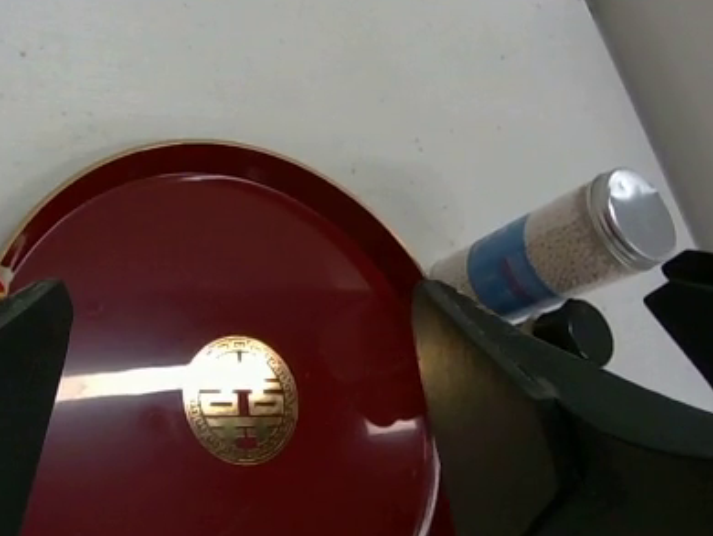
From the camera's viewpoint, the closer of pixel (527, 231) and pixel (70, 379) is pixel (70, 379).
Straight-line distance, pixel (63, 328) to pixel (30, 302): 2 centimeters.
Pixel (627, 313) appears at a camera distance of 64 centimeters.
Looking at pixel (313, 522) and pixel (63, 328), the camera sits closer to pixel (63, 328).
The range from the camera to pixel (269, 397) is 41 centimeters.
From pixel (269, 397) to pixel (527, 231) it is 19 centimeters.
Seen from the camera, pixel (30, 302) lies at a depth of 12 centimeters.
